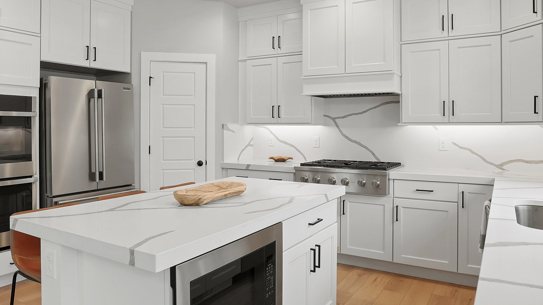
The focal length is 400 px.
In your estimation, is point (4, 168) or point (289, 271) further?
point (4, 168)

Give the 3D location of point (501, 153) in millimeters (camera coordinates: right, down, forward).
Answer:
(2022, 7, 3612)

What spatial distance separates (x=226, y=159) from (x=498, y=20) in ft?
9.42

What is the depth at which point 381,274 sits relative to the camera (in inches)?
145

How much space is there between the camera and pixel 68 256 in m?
1.51

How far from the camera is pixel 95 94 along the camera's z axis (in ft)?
12.0

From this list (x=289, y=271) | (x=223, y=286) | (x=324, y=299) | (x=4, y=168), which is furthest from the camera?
(x=4, y=168)

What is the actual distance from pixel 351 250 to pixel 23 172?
9.62ft

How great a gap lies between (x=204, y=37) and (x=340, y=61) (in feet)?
4.95

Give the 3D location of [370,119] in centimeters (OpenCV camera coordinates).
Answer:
(102, -35, 418)

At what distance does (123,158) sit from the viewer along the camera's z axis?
3923mm

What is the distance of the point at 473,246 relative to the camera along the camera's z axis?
328cm

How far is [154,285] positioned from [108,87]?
291 cm

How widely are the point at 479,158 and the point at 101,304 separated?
3.40 m

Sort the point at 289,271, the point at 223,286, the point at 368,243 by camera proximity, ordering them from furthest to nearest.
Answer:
the point at 368,243, the point at 289,271, the point at 223,286

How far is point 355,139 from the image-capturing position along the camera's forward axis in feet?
14.0

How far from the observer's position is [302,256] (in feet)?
7.09

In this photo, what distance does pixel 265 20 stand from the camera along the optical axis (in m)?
4.42

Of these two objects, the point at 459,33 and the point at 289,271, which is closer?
the point at 289,271

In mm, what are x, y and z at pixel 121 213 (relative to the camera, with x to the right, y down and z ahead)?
(-675, 272, 1796)

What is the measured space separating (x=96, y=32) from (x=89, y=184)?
145 centimetres

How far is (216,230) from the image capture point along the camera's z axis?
4.94 ft

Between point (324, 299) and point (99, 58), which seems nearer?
point (324, 299)
